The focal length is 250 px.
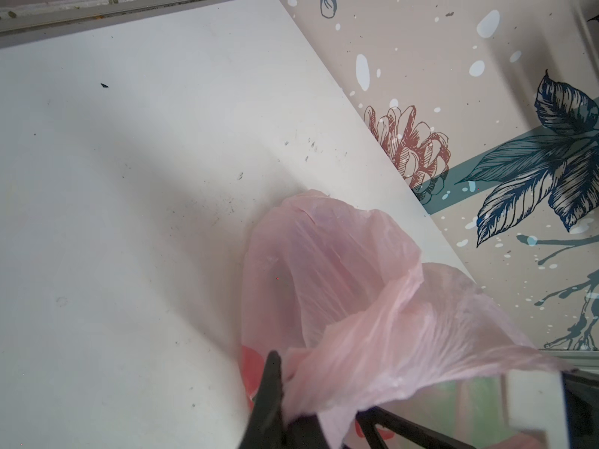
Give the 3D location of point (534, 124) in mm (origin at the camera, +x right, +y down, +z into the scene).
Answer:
(436, -175, 502)

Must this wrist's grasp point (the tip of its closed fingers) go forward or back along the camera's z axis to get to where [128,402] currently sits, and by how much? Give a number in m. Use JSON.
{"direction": "forward", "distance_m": 0.069}

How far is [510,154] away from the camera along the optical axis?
544mm

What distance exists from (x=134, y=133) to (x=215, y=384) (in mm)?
218

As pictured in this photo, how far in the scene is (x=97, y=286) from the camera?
169 millimetres

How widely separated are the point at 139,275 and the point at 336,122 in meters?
0.416

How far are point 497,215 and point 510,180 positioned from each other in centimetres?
8.7

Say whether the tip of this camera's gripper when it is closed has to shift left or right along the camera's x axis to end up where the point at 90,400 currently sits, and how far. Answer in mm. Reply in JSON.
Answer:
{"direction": "left", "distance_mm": 124}

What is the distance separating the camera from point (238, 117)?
31.5 cm

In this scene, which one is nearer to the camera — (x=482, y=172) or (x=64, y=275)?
(x=64, y=275)

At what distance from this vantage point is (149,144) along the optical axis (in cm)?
22.5

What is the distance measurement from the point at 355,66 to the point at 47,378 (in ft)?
2.020

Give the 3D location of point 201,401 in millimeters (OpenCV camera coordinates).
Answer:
(-77, 129, 194)

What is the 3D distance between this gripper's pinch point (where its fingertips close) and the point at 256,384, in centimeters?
14.6

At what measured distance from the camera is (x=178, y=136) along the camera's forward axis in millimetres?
249

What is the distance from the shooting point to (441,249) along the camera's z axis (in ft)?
2.126

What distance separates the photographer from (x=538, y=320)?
2.509 feet

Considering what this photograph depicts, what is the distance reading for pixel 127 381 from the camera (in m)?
0.166

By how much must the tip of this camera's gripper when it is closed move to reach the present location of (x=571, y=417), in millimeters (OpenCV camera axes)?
(130, 32, 31)

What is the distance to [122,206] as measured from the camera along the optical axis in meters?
0.194

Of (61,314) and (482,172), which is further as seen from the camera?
(482,172)

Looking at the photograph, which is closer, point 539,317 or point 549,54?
point 549,54

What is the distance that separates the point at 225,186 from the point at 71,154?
131 millimetres

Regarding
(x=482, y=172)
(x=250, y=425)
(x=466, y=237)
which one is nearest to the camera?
(x=250, y=425)

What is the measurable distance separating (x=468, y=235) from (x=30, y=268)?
0.805m

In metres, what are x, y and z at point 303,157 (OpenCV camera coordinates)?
(0.005, -0.095, 0.382)

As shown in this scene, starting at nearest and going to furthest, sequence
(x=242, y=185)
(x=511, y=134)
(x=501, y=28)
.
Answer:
(x=242, y=185)
(x=501, y=28)
(x=511, y=134)
